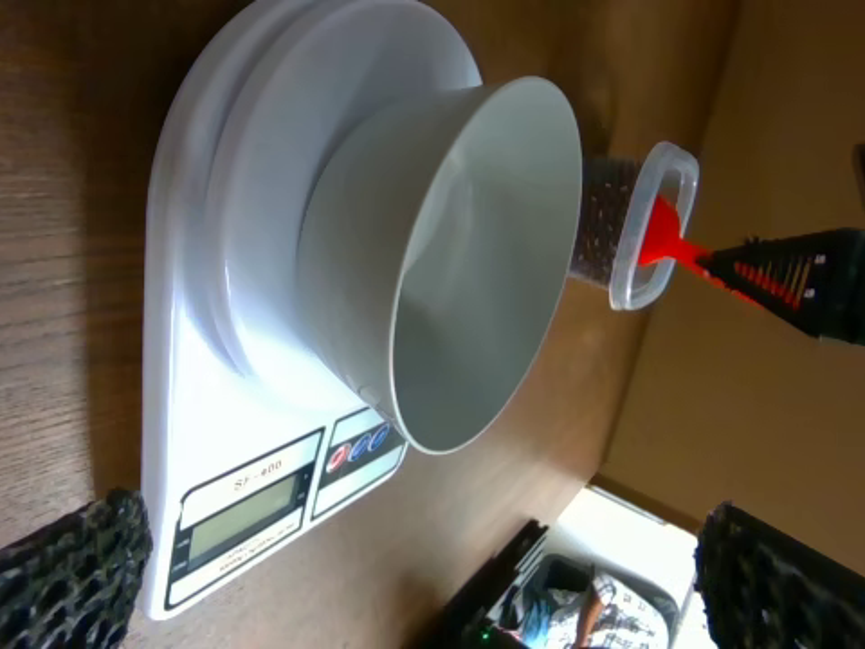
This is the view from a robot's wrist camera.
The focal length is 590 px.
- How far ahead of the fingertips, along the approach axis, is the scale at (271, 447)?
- 0.104 m
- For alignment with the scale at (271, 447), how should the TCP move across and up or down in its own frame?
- left by 0.060 m, then down by 0.064 m
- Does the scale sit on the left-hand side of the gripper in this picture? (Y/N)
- Y
